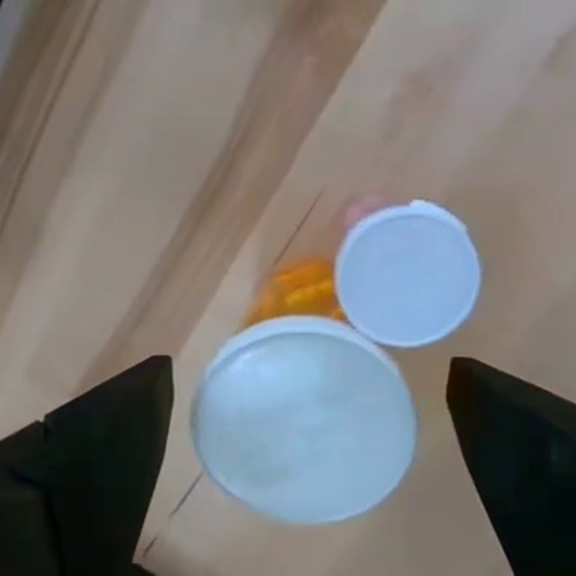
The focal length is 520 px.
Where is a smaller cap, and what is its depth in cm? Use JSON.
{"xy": [407, 272], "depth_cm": 11.6}
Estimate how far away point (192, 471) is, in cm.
18.9
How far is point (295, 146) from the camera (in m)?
0.15
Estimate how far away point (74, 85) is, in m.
0.15
